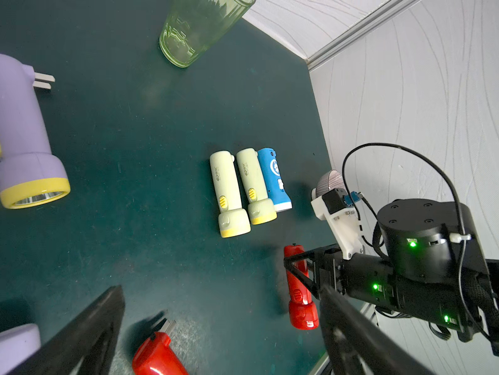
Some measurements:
In the gripper frame, where vertically is the red flashlight at (301, 306) compared with the gripper's line of pointing? Roughly is fine. Reply in plain English. Target offset 227 millimetres down.
Determine if the end effector, advanced 200 millimetres along its pointing direction, would still be short of the purple flashlight at (29, 175). Reply YES or NO. NO
Figure out whether the red flashlight at (301, 306) lies left or right of the hand. Reply in plain English. Going by the photo, right.
Which direction and how far sideways to align the fingertips with the purple flashlight at (29, 175)? Roughly is fine. Reply in plain English. Close to 152 millimetres to the left.
How far forward of the tool tip is the red flashlight at (301, 306), along the tool axis? Roughly is fine. Reply in plain English. Estimated 149 millimetres.
